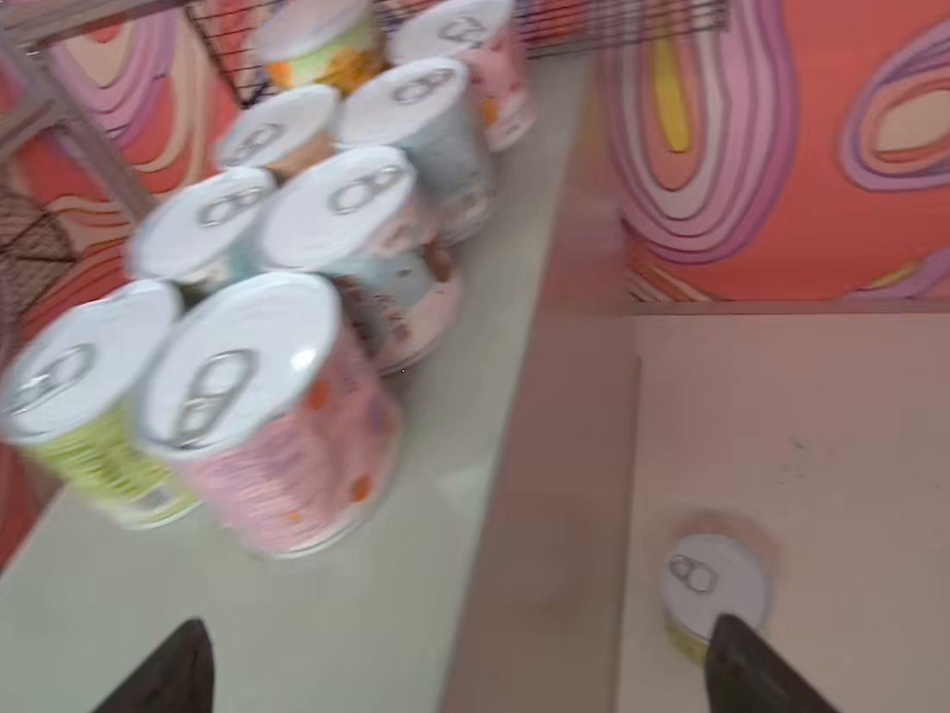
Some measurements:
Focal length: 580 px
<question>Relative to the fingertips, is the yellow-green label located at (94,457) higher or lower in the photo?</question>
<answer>higher</answer>
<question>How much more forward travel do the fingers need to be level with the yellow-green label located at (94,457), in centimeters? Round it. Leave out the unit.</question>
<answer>10</answer>
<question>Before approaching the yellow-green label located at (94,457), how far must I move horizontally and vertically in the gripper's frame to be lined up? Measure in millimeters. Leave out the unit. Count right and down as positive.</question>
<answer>-124, 48</answer>
